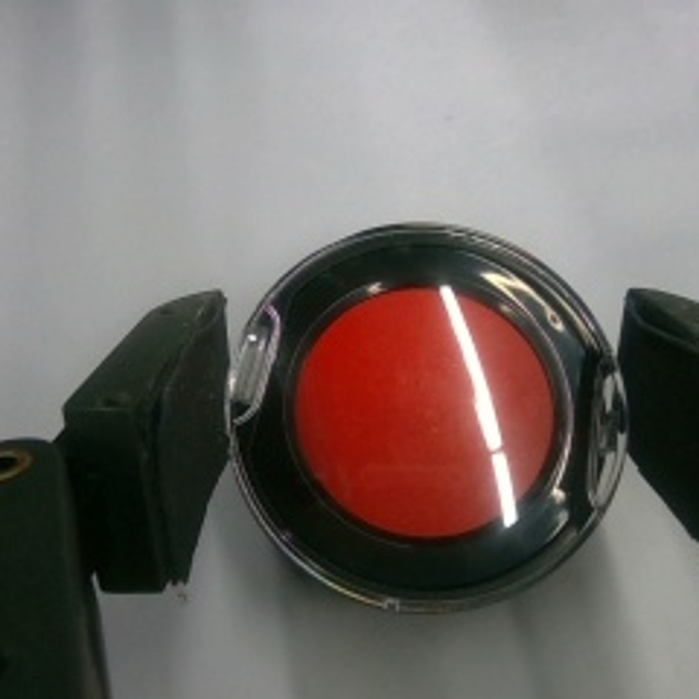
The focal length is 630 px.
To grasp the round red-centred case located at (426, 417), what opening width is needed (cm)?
5.6

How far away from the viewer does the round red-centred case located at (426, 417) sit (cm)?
8.7

